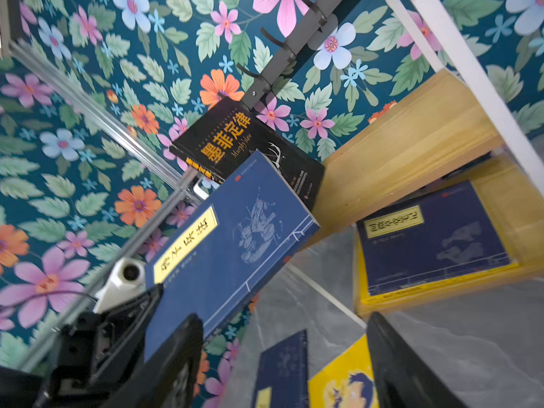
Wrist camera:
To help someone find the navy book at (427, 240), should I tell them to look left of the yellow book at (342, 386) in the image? No
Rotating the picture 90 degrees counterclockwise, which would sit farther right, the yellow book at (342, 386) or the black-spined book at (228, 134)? The yellow book
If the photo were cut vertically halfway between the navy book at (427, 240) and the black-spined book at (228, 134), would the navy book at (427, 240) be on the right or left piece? Right
